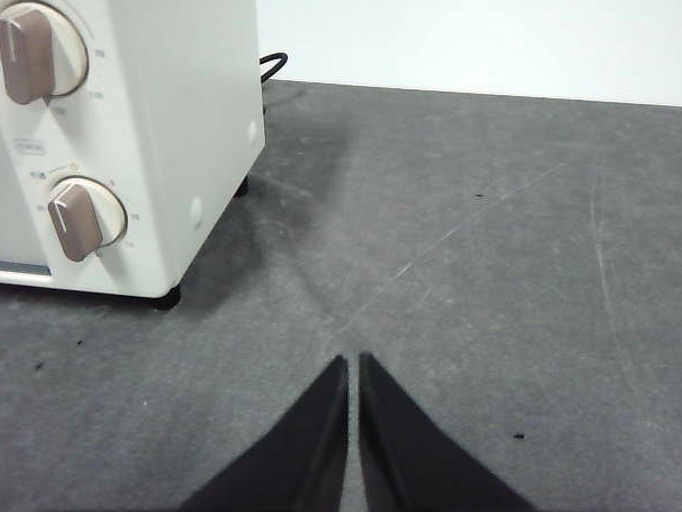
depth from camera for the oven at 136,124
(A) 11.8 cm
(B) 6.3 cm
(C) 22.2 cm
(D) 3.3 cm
(C)
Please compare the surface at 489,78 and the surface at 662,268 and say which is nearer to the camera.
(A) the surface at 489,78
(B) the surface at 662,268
(B)
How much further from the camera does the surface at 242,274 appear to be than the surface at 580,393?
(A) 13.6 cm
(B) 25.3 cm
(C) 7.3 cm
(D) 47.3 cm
(C)
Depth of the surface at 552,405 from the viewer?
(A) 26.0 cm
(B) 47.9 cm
(A)
